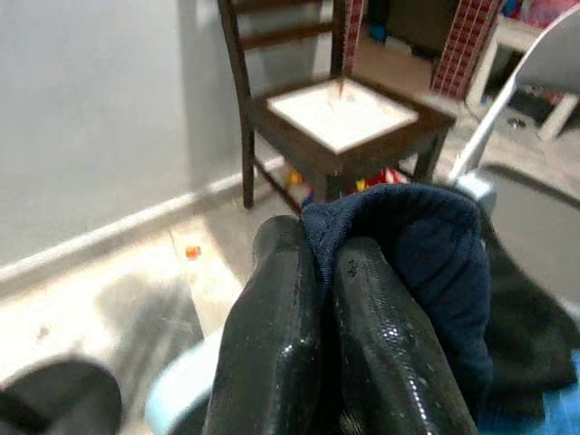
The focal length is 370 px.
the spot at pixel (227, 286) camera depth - 104.5 cm
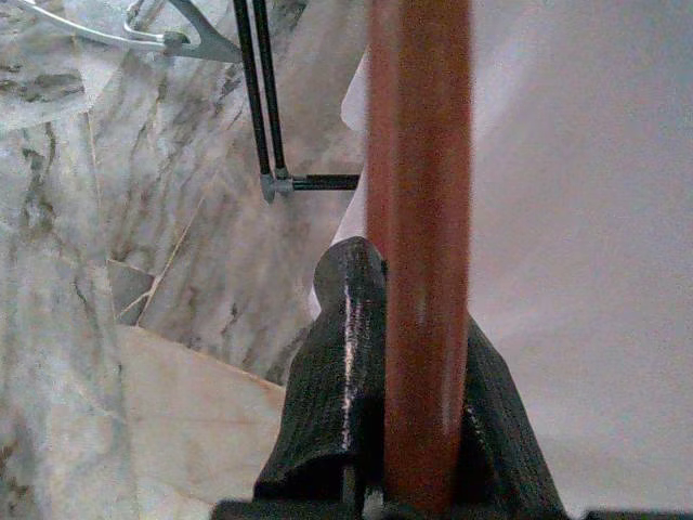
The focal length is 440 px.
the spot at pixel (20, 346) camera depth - 77.7 cm
